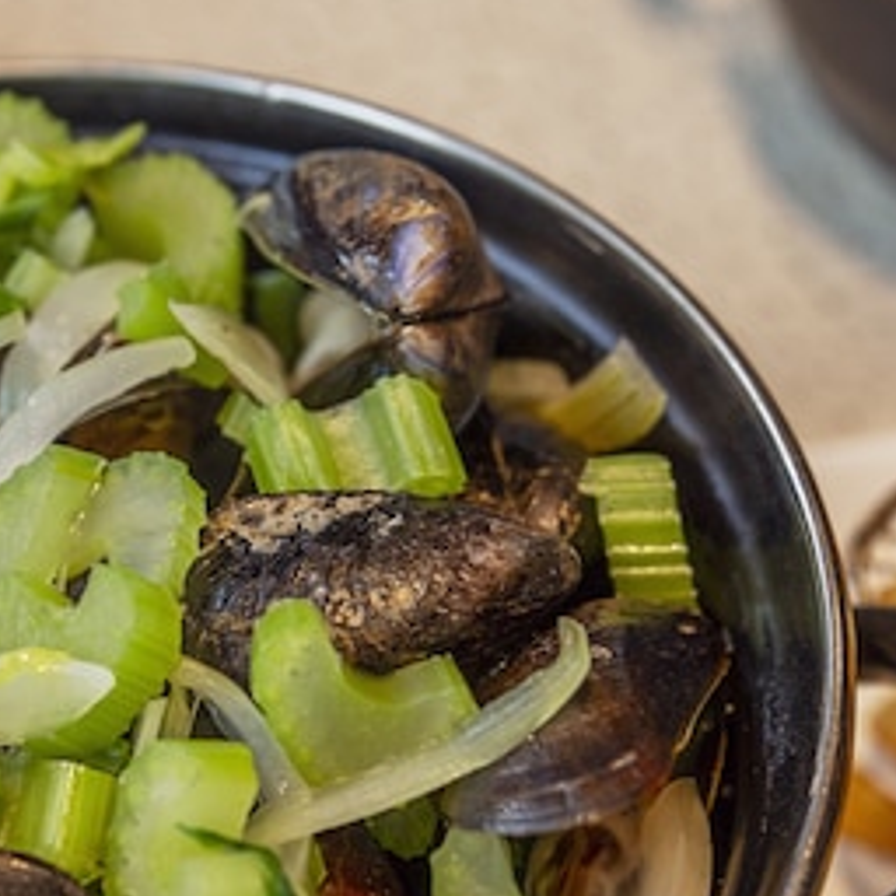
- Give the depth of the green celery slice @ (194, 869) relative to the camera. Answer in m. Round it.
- 0.32 m from the camera.
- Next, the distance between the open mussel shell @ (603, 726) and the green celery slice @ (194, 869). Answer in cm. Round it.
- That's roughly 5 cm.
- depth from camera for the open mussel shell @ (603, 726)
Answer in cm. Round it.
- Estimated at 34 cm.
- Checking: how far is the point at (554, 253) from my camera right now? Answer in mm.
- The depth is 402 mm.
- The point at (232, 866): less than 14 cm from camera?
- No
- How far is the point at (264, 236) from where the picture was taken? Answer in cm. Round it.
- Around 39 cm.
